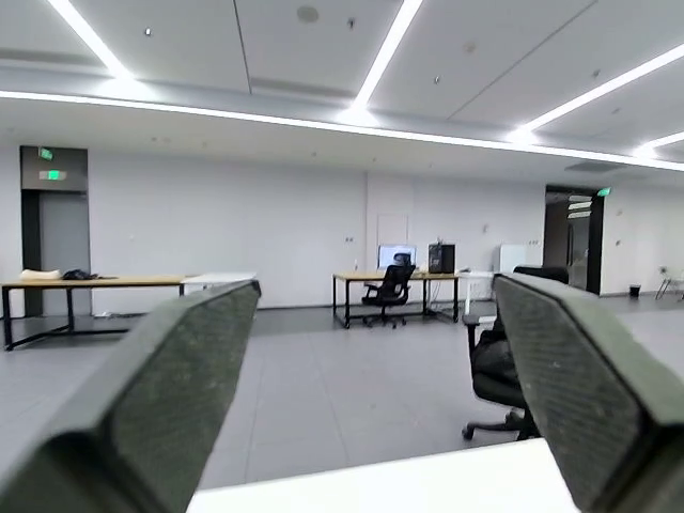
Prompt: Checking: how far is point (x=182, y=322) from my camera right now (centimetres)?
Response: approx. 6.3 centimetres

Prompt: Where along the depth axis is point (x=564, y=441), counting from the camera (centimetres)?
Response: approx. 6.9 centimetres

Prompt: Tell me the distance between the camera and point (x=644, y=405). I need it in centimetres.
Response: approx. 5.4 centimetres

Prompt: Can you measure point (x=518, y=309) to point (x=644, y=405) (centimetres)?
Response: approx. 3.4 centimetres

Prompt: Which one is deeper in the image, point (x=518, y=309) or point (x=445, y=466)?
Response: point (x=445, y=466)

Prompt: Quick one: depth of point (x=556, y=333) (centimetres)?
Response: approx. 7.1 centimetres

